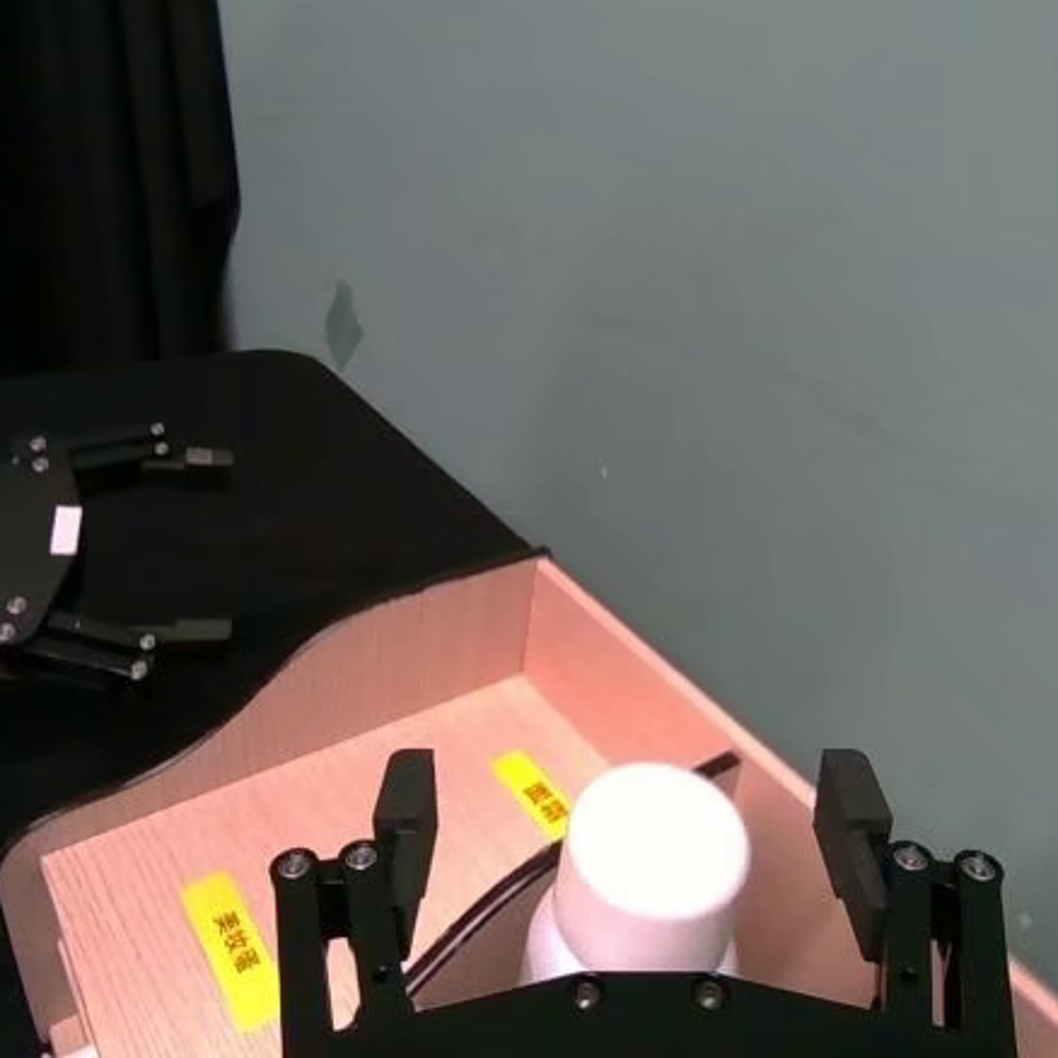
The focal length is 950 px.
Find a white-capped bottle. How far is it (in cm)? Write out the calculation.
Position in the image: (650, 863)
Edge pixels: (558, 866), (742, 895)
Apparent size = √((742 − 558)² + (895 − 866)²) = 186 px
Physical size ≈ 3.4 cm
Distance = focal length × physical size / apparent size = 950 × 3.4 / 186 = 17.4 cm
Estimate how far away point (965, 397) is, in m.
0.357
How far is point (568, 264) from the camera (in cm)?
53.0
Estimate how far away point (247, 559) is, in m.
0.560
